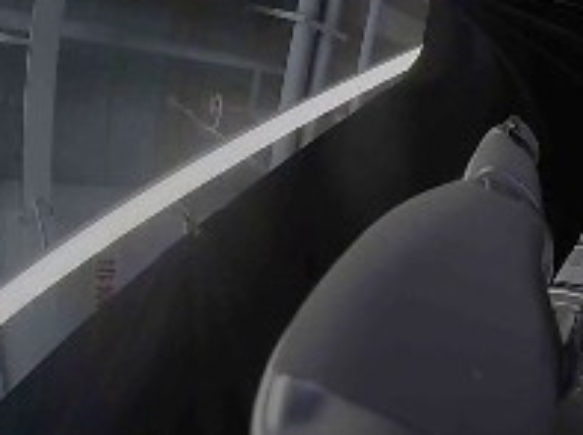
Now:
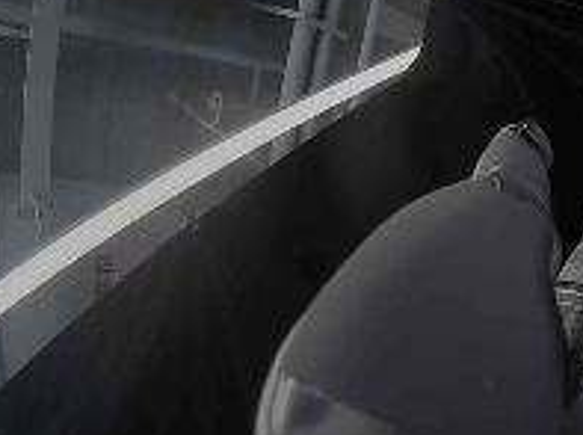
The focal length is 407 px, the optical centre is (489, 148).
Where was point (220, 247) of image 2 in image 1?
[222, 252]
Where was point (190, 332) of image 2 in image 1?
[194, 339]
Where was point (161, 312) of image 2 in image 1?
[164, 318]
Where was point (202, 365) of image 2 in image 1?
[206, 371]
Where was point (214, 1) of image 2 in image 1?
[214, 4]
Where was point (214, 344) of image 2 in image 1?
[218, 350]
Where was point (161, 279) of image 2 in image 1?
[163, 286]
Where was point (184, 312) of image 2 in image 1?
[188, 318]
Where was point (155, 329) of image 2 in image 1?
[158, 336]
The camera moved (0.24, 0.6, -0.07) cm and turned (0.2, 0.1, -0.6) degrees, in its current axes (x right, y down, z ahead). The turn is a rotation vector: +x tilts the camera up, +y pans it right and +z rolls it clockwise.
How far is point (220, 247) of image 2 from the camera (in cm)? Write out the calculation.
Match in image 1: (222, 252)
Lens distortion: too large to triangulate
Depth by eye: about 79.6 cm
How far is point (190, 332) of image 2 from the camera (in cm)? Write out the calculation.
Match in image 1: (194, 339)
Lens distortion: too large to triangulate
Depth by eye: about 60.0 cm
